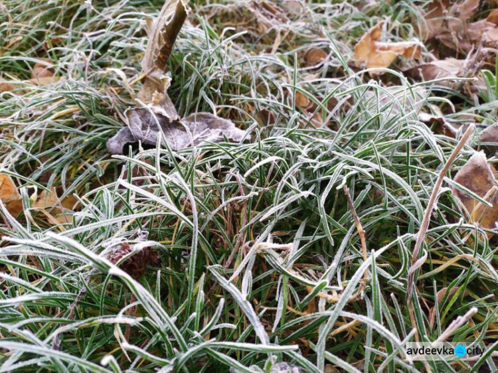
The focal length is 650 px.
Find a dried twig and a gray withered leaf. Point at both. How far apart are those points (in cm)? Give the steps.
Dried twig: pixel (431, 206), depth ~ 40.6 cm
Gray withered leaf: pixel (172, 129), depth ~ 57.9 cm
Gap across the image ~ 19.3 cm
Depth gap = 57.9 - 40.6 = 17.3 cm
Total distance = sqrt(gap across the image**2 + depth gap**2) = sqrt(19.3**2 + 17.3**2) = 25.9 cm
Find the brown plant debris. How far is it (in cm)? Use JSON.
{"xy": [383, 49], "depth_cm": 70.8}
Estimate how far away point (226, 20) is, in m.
0.78
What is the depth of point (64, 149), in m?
0.59
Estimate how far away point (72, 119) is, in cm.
60.6
